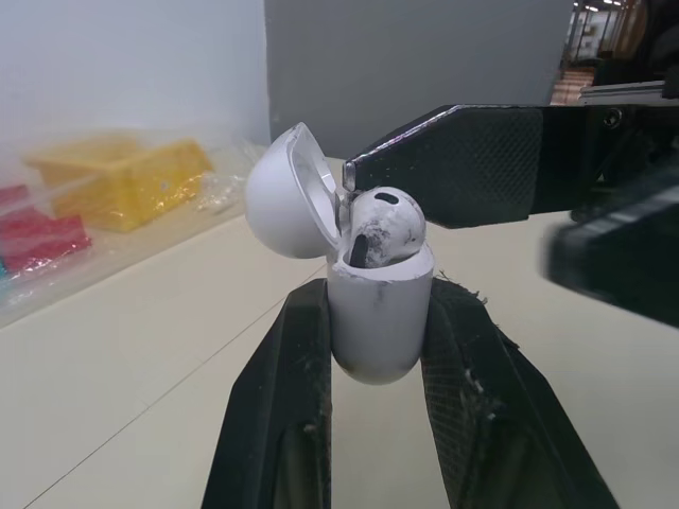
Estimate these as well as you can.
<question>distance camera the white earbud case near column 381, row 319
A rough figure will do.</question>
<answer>About 7 centimetres.</answer>
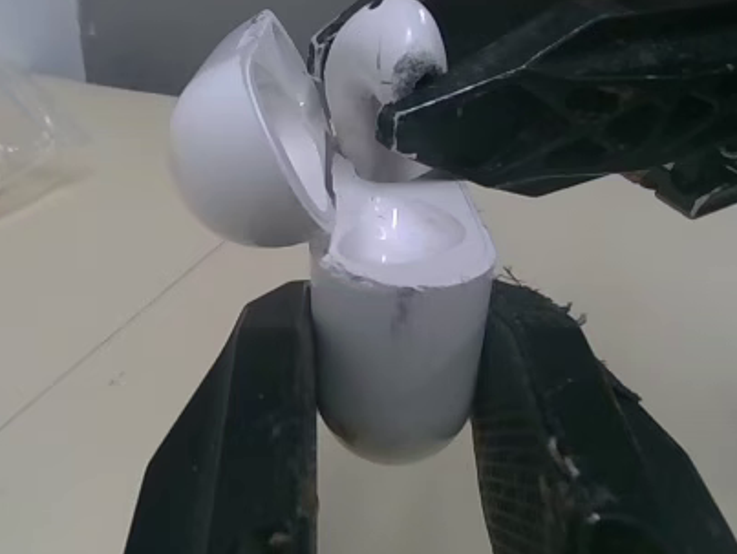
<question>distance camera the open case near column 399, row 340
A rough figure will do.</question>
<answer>About 7 centimetres.</answer>
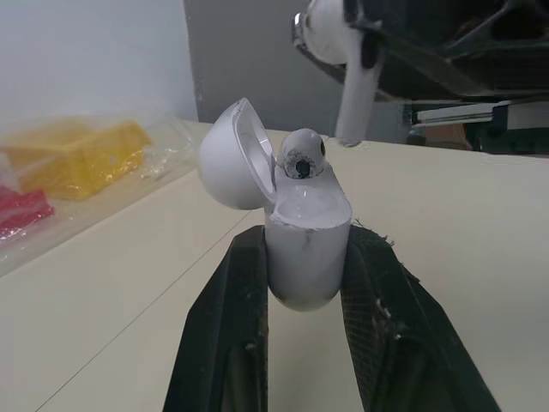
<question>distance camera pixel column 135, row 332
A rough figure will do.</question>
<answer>About 25 centimetres.</answer>
